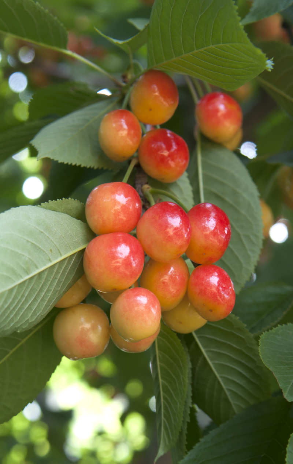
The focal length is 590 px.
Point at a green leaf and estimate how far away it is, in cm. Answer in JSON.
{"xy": [235, 205], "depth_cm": 28.7}
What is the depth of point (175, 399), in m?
0.24
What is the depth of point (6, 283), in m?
0.19
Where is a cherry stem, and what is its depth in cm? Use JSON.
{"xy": [169, 196], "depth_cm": 23.5}
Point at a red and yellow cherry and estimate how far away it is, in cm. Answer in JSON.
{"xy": [208, 233], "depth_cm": 21.6}
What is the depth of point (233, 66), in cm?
22.0
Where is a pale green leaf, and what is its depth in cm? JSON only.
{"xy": [226, 369], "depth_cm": 25.7}
